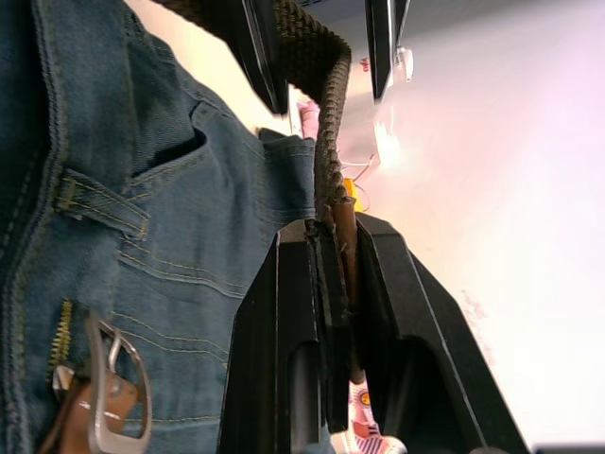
Query: Estimate the real-world distance between the spot at (x=117, y=334) and the spot at (x=106, y=355). A rough figure will do.
Result: 1 cm
Query: How far is the buckle near (x=112, y=392) away from the spot at (x=299, y=309)?
a. 3 cm
b. 10 cm
c. 5 cm
d. 2 cm
Result: b.
Query: How much further from the camera does the spot at (x=363, y=147) appear to be than the buckle near (x=112, y=392)?
a. 249 cm
b. 30 cm
c. 61 cm
d. 123 cm
Result: c.
Query: Compare the spot at (x=106, y=355) with the spot at (x=299, y=309): which one is closer to the camera?
a. the spot at (x=299, y=309)
b. the spot at (x=106, y=355)
Result: a.
Query: The spot at (x=117, y=334) or the spot at (x=445, y=49), farther from camera?
a. the spot at (x=117, y=334)
b. the spot at (x=445, y=49)
Result: b.
Query: How far from the spot at (x=445, y=49) is the spot at (x=125, y=384)?
a. 137 cm
b. 211 cm
c. 89 cm
Result: c.
Query: Verify: the spot at (x=125, y=384) has smaller depth from the camera than the spot at (x=308, y=250).
a. No
b. Yes
Result: a.
